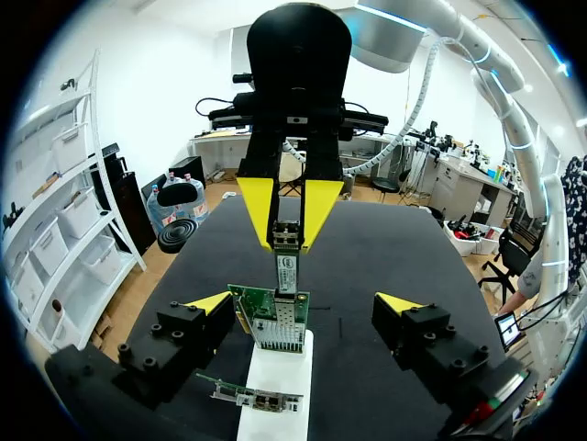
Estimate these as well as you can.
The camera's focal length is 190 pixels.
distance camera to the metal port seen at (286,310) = 0.15 m.
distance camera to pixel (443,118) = 2.06 m.
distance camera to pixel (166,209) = 1.50 m.
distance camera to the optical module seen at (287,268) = 0.13 m.
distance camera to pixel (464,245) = 1.30 m.
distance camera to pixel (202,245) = 0.40 m.
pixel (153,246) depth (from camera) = 1.44 m.
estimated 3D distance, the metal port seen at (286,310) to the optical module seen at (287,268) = 0.04 m.
